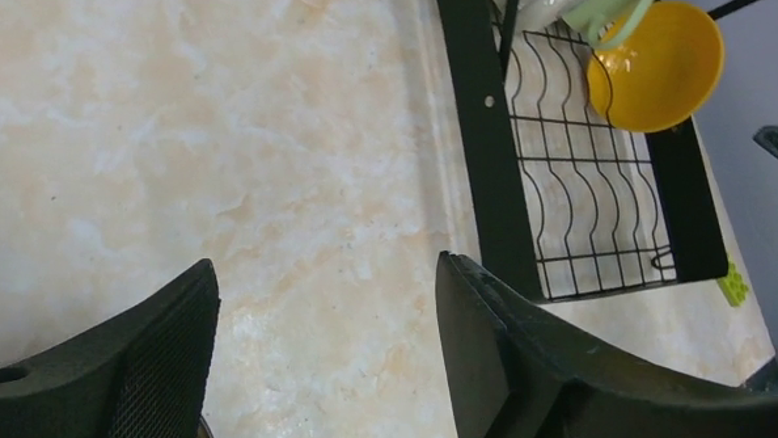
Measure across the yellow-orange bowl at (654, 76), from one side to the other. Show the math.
Physical span ≈ 9.6 cm
Edge pixels: (630, 36), (693, 112)
Span in pixels = √((693 - 630)² + (112 - 36)²) = 99 px
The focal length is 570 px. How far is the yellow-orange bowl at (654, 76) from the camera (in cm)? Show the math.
Depth = focal length × physical span / span in pixels = 570 × 9.6 / 99 = 55.3 cm
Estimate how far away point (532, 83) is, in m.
0.556
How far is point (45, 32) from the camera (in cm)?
33.0
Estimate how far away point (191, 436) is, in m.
0.120
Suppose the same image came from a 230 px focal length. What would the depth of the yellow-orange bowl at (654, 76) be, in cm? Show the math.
Depth = focal length × physical span / span in pixels = 230 × 9.6 / 99 = 22.3 cm
